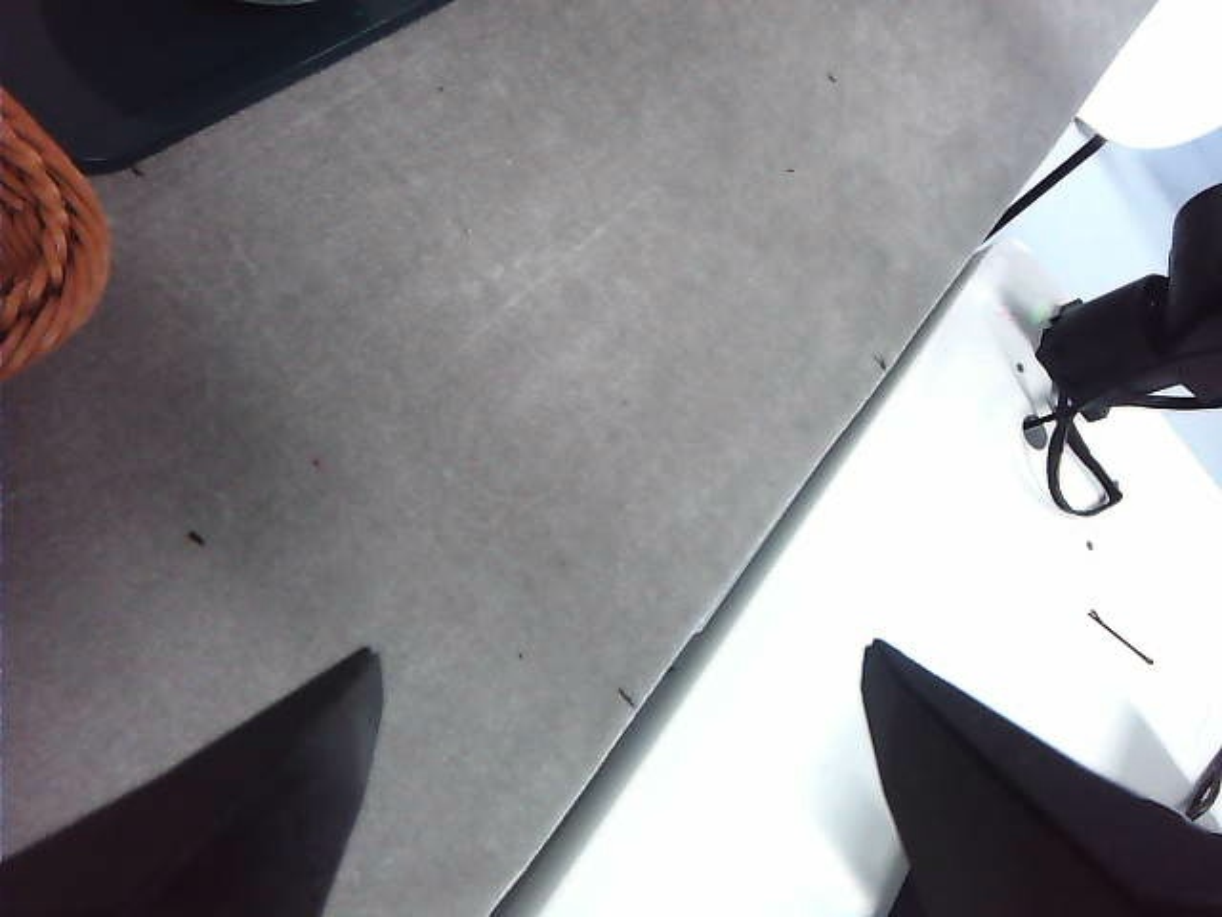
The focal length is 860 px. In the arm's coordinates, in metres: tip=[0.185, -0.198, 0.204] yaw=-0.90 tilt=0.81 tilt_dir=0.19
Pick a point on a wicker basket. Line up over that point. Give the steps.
Wicker basket: pixel (52, 220)
Going straight down, the gripper lands at: (379, 726)
Gap right in the image ≈ -0.103 m
Gap up in the image ≈ 0.113 m
Image right, in the arm's axes = (cos(yaw), sin(yaw)) = (cos(-0.90), sin(-0.90)) = (0.622, -0.783)
Image up, in the arm's axes = (-sin(yaw), cos(yaw)) = (0.783, 0.622)
Move = gap right × image right + gap up × image up = -0.103 × (0.622, -0.783) + 0.113 × (0.783, 0.622) = (0.024, 0.151) m
Target = tip + move = (0.185, -0.198) + (0.024, 0.151) = (0.209, -0.047) m
Distance to move = √(0.024² + 0.151²) = 0.153 m
Already lined up (within 0.02 m)? 0.153 ≥ 0.02, so no
